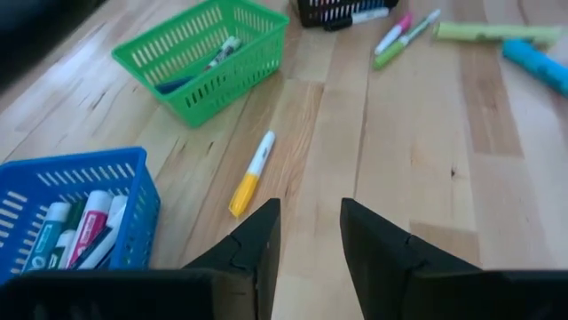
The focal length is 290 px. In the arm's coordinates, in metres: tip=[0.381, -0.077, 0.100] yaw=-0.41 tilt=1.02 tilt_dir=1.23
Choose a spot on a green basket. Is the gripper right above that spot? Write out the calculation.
Green basket: at (170, 53)
Spot straight below the gripper: (321, 290)
Error right in the picture ≈ -0.150 m
Error up in the picture ≈ 0.247 m
Picture right, in the arm's axes = (cos(yaw), sin(yaw)) = (cos(-0.41), sin(-0.41)) = (0.917, -0.399)
Picture up, in the arm's axes = (-sin(yaw), cos(yaw)) = (0.399, 0.917)
Move = error right × picture right + error up × picture up = -0.150 × (0.917, -0.399) + 0.247 × (0.399, 0.917) = (-0.039, 0.286) m
New position = tip + move = (0.381, -0.077) + (-0.039, 0.286) = (0.342, 0.209) m
Distance to move = √((-0.039)² + 0.286²) = 0.289 m
Lined up (within 0.02 m)? 0.289 ≥ 0.02, so no
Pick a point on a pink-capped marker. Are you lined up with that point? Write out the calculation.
Pink-capped marker: at (401, 28)
Spot straight below the gripper: (321, 290)
Error right in the picture ≈ 0.117 m
Error up in the picture ≈ 0.279 m
Picture right, in the arm's axes = (cos(yaw), sin(yaw)) = (cos(-0.41), sin(-0.41)) = (0.917, -0.399)
Picture up, in the arm's axes = (-sin(yaw), cos(yaw)) = (0.399, 0.917)
Move = error right × picture right + error up × picture up = 0.117 × (0.917, -0.399) + 0.279 × (0.399, 0.917) = (0.219, 0.209) m
New position = tip + move = (0.381, -0.077) + (0.219, 0.209) = (0.600, 0.132) m
Distance to move = √(0.219² + 0.209²) = 0.303 m
Lined up (within 0.02 m)? 0.303 ≥ 0.02, so no
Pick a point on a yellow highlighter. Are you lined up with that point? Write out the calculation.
Yellow highlighter: at (245, 190)
Spot straight below the gripper: (321, 290)
Error right in the picture ≈ -0.055 m
Error up in the picture ≈ 0.074 m
Picture right, in the arm's axes = (cos(yaw), sin(yaw)) = (cos(-0.41), sin(-0.41)) = (0.917, -0.399)
Picture up, in the arm's axes = (-sin(yaw), cos(yaw)) = (0.399, 0.917)
Move = error right × picture right + error up × picture up = -0.055 × (0.917, -0.399) + 0.074 × (0.399, 0.917) = (-0.021, 0.090) m
New position = tip + move = (0.381, -0.077) + (-0.021, 0.090) = (0.360, 0.013) m
Distance to move = √((-0.021)² + 0.090²) = 0.092 m
Lined up (within 0.02 m)? 0.092 ≥ 0.02, so no
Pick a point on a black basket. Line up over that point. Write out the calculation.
Black basket: at (320, 17)
Spot straight below the gripper: (321, 290)
Error right in the picture ≈ 0.025 m
Error up in the picture ≈ 0.309 m
Picture right, in the arm's axes = (cos(yaw), sin(yaw)) = (cos(-0.41), sin(-0.41)) = (0.917, -0.399)
Picture up, in the arm's axes = (-sin(yaw), cos(yaw)) = (0.399, 0.917)
Move = error right × picture right + error up × picture up = 0.025 × (0.917, -0.399) + 0.309 × (0.399, 0.917) = (0.146, 0.273) m
New position = tip + move = (0.381, -0.077) + (0.146, 0.273) = (0.527, 0.196) m
Distance to move = √(0.146² + 0.273²) = 0.310 m
Lined up already (within 0.02 m)? 0.310 ≥ 0.02, so no
